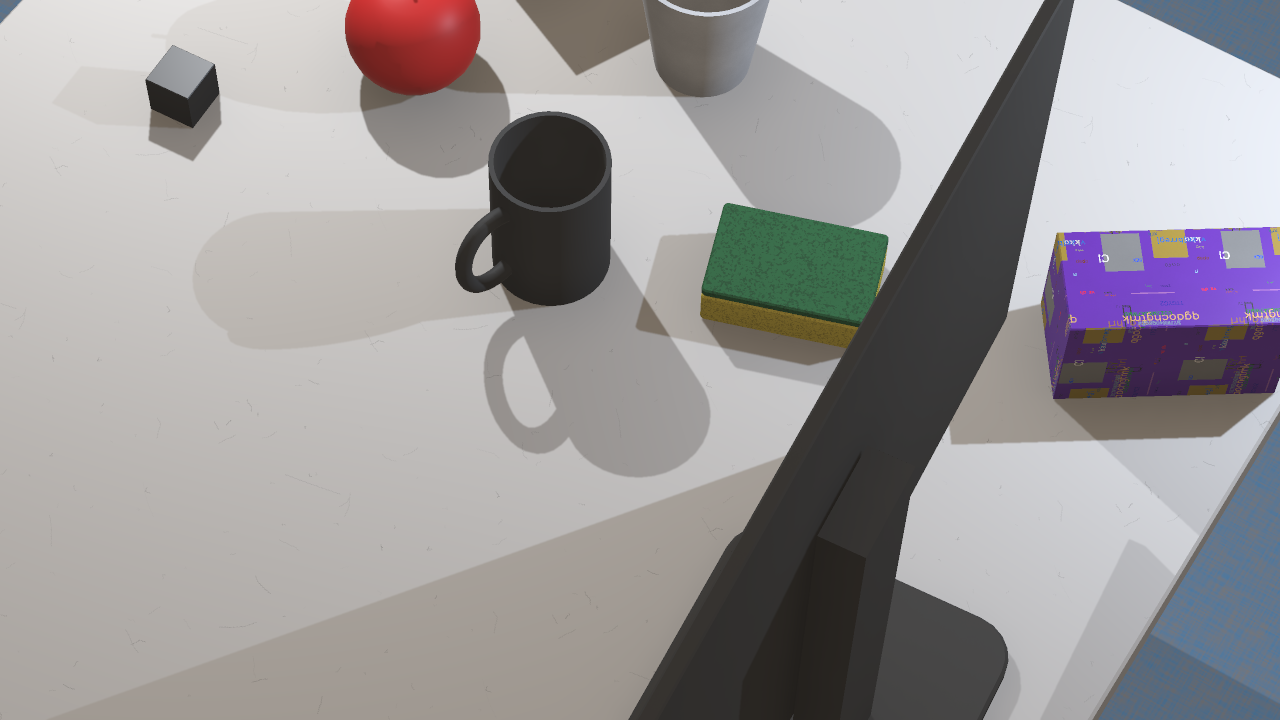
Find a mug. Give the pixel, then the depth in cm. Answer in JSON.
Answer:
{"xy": [541, 237], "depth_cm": 179.2}

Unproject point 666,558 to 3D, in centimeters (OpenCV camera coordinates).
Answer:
(1.5, 11.1, 176.5)

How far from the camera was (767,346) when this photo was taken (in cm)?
184.0

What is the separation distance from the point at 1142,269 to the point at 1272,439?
1.032 m

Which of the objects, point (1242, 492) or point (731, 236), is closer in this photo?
point (731, 236)

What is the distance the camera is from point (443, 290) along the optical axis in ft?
6.093

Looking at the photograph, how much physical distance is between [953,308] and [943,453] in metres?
0.254

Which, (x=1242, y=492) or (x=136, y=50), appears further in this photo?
(x=1242, y=492)

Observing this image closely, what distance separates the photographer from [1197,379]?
1811 mm

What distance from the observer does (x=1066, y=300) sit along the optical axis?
1770 millimetres

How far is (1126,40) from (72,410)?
68.8 cm

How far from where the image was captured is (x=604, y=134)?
191.8 cm

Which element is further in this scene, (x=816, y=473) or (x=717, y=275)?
(x=717, y=275)

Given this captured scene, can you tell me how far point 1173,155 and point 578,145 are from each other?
37.3 cm

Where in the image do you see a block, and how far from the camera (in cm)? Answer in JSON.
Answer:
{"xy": [182, 86], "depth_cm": 189.5}

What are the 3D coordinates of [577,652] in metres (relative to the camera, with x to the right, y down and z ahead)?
(-0.034, 0.161, 1.733)

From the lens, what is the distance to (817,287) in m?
1.824

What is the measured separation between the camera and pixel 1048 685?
1.727m

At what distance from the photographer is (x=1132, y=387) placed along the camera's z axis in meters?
1.816
